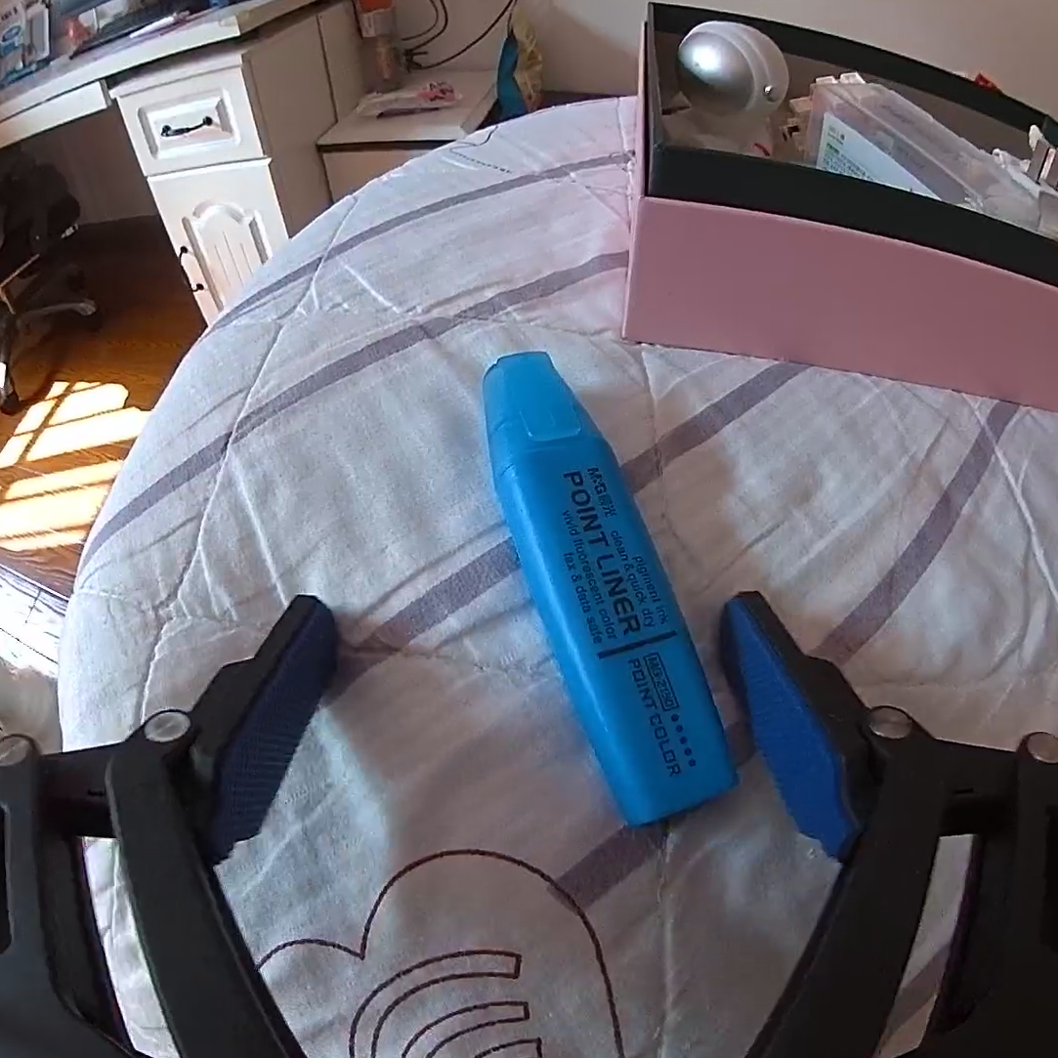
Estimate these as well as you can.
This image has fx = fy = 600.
To grasp the blue highlighter marker, the gripper must open about 1.0 inches.
In camera coordinates, the box at 749,256 has a depth of 5.5 inches.
